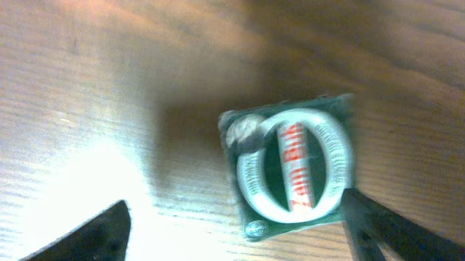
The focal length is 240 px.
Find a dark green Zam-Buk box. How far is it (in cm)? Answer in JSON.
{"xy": [286, 142], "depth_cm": 11.4}
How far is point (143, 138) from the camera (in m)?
0.13
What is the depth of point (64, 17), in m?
0.12
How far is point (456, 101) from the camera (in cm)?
15.2
